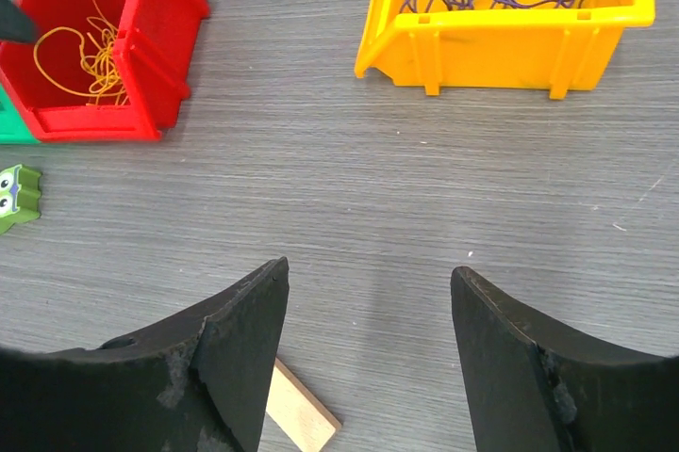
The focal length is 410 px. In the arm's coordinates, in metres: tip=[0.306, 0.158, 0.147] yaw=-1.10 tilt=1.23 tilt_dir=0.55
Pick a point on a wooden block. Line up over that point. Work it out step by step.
Wooden block: at (297, 411)
Where the gripper would land: (415, 316)
Error right in the image ≈ -0.074 m
Error up in the image ≈ -0.059 m
Image right, in the arm's axes = (cos(yaw), sin(yaw)) = (cos(-1.10), sin(-1.10)) = (0.454, -0.891)
Image up, in the arm's axes = (-sin(yaw), cos(yaw)) = (0.891, 0.454)
Move = error right × image right + error up × image up = -0.074 × (0.454, -0.891) + (-0.059) × (0.891, 0.454) = (-0.086, 0.039) m
New position = tip + move = (0.306, 0.158) + (-0.086, 0.039) = (0.220, 0.197) m
Length of the move = √((-0.086)² + 0.039²) = 0.094 m
Lined up before moving (within 0.02 m)? 0.094 ≥ 0.02, so no
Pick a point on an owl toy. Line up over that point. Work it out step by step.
Owl toy: at (5, 192)
Where the gripper would land: (415, 316)
Error right in the image ≈ -0.352 m
Error up in the image ≈ 0.111 m
Image right, in the arm's axes = (cos(yaw), sin(yaw)) = (cos(-1.10), sin(-1.10)) = (0.454, -0.891)
Image up, in the arm's axes = (-sin(yaw), cos(yaw)) = (0.891, 0.454)
Move = error right × image right + error up × image up = -0.352 × (0.454, -0.891) + 0.111 × (0.891, 0.454) = (-0.061, 0.364) m
New position = tip + move = (0.306, 0.158) + (-0.061, 0.364) = (0.245, 0.522) m
Length of the move = √((-0.061)² + 0.364²) = 0.369 m
Lined up before moving (within 0.02 m)? 0.369 ≥ 0.02, so no
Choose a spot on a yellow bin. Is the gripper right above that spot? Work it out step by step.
Yellow bin: at (491, 46)
Where the gripper would land: (415, 316)
Error right in the image ≈ 0.061 m
Error up in the image ≈ 0.157 m
Image right, in the arm's axes = (cos(yaw), sin(yaw)) = (cos(-1.10), sin(-1.10)) = (0.454, -0.891)
Image up, in the arm's axes = (-sin(yaw), cos(yaw)) = (0.891, 0.454)
Move = error right × image right + error up × image up = 0.061 × (0.454, -0.891) + 0.157 × (0.891, 0.454) = (0.168, 0.017) m
New position = tip + move = (0.306, 0.158) + (0.168, 0.017) = (0.474, 0.175) m
Length of the move = √(0.168² + 0.017²) = 0.169 m
Lined up (within 0.02 m)? 0.169 ≥ 0.02, so no
